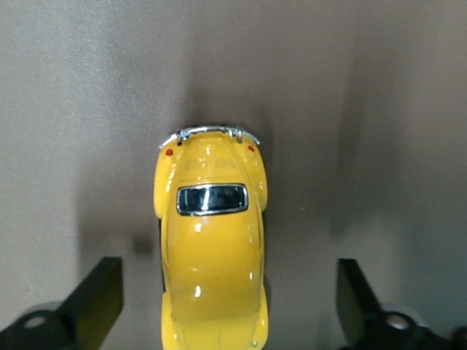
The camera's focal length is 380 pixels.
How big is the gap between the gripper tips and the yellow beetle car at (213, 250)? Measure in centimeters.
3.6 cm
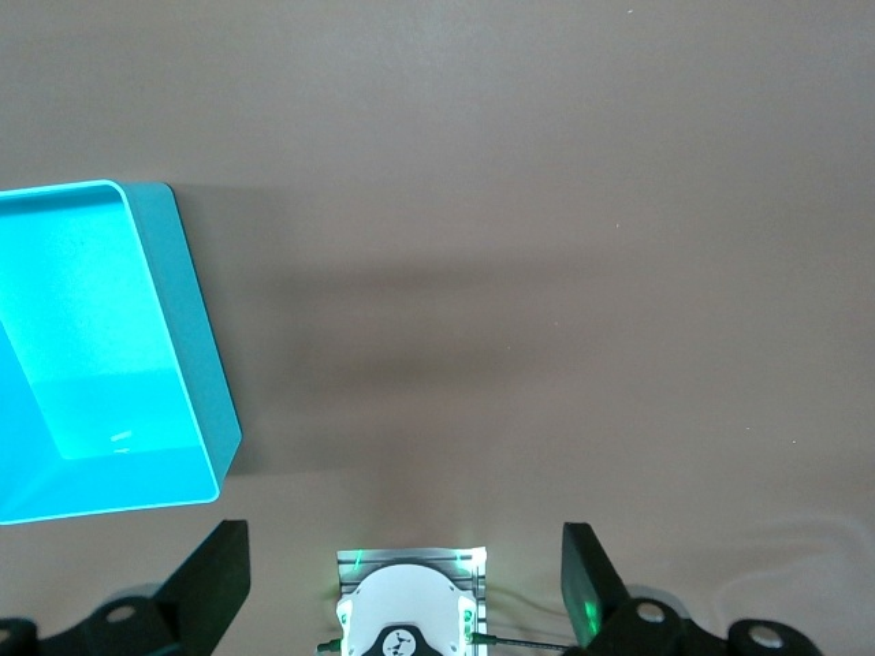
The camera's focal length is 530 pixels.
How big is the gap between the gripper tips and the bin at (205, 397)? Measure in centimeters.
43.4 cm
